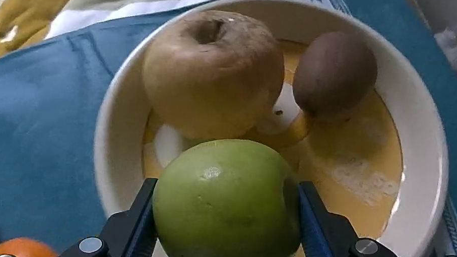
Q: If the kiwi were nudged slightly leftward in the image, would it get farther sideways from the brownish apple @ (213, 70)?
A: No
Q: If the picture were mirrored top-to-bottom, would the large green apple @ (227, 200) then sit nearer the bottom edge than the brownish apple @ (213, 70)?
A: No
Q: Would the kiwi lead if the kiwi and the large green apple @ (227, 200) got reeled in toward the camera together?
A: No
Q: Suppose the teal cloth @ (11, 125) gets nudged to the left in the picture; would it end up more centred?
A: No
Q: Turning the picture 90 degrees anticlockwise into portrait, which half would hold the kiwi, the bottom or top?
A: Top
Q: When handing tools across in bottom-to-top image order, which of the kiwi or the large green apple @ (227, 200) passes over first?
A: The large green apple
